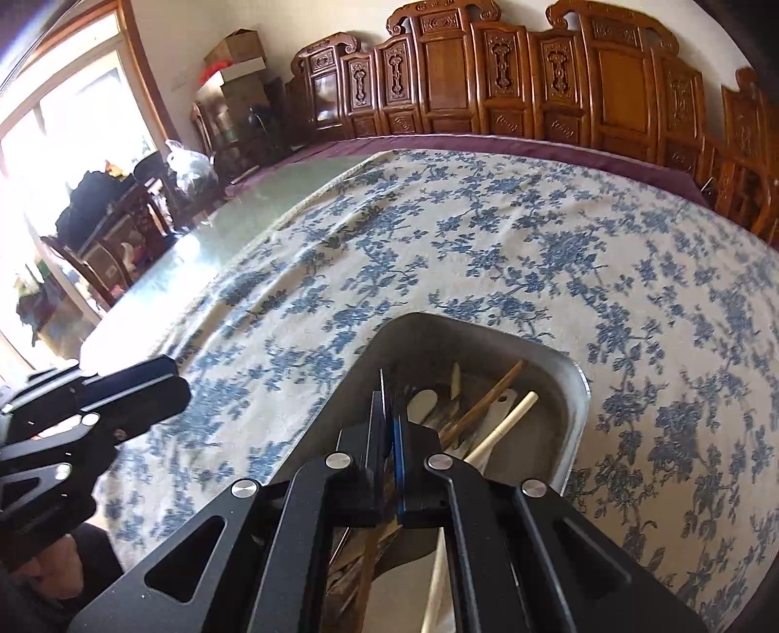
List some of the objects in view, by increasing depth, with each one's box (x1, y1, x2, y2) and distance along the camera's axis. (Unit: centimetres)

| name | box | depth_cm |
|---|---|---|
| wooden chopstick | [440, 360, 526, 449] | 15.2 |
| metal tray | [274, 313, 590, 492] | 18.9 |
| clear plastic bag | [166, 140, 218, 197] | 133.7 |

